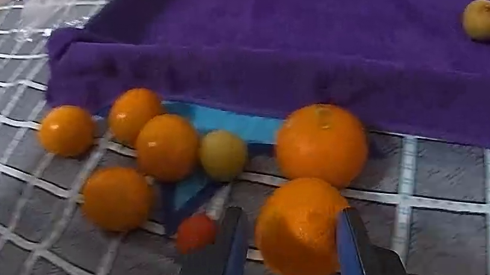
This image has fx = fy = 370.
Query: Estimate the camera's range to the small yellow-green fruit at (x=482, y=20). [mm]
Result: around 207mm
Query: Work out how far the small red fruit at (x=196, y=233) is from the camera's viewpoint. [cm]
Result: around 14.0cm
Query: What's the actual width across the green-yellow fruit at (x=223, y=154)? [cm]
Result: around 2.4cm
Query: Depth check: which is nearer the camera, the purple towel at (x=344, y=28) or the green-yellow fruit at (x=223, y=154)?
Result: the green-yellow fruit
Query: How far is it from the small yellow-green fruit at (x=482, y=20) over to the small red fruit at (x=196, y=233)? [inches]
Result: around 8.1in
